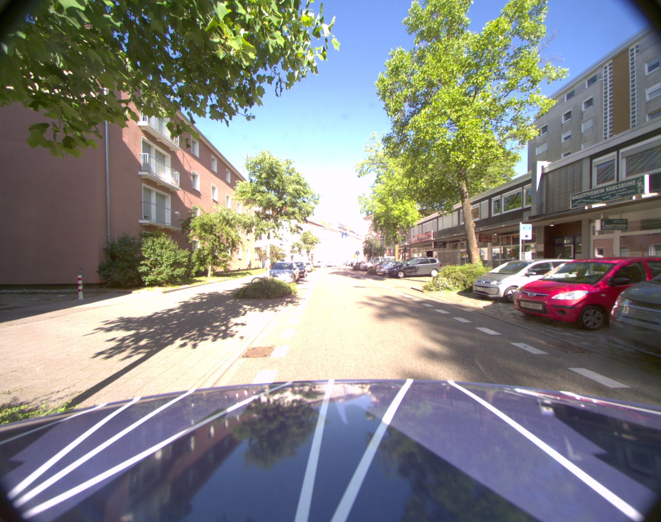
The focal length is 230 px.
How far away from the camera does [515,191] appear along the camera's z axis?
17.1 metres

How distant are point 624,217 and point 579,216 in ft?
6.79

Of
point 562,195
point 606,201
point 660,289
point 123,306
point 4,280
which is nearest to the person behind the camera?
point 660,289

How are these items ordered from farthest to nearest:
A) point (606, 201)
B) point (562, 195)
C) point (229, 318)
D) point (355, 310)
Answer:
point (562, 195)
point (606, 201)
point (355, 310)
point (229, 318)

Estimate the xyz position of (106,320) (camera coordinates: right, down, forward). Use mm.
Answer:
(-6334, 1589, 6535)

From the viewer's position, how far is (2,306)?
8.12 m

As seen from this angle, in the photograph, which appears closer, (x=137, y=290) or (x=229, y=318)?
(x=229, y=318)

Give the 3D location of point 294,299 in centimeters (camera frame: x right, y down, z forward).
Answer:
(-169, 159, 1037)

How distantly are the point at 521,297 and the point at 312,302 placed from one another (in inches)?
259

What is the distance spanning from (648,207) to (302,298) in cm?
1424

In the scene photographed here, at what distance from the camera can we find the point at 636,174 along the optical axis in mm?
10628

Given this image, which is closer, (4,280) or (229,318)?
(229,318)

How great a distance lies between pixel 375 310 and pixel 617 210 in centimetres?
1115

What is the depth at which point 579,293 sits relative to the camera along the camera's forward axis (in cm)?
510

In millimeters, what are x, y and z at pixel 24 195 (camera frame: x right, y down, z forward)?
(-14147, -3136, 10677)

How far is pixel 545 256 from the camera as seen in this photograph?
1480 centimetres

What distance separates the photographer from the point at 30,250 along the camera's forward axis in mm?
10717

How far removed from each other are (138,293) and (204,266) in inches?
271

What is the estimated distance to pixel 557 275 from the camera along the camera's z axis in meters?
6.18

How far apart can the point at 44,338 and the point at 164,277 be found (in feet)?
21.6

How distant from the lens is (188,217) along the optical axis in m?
18.0

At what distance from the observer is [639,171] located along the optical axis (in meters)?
10.6

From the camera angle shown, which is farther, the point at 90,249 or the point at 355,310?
the point at 90,249
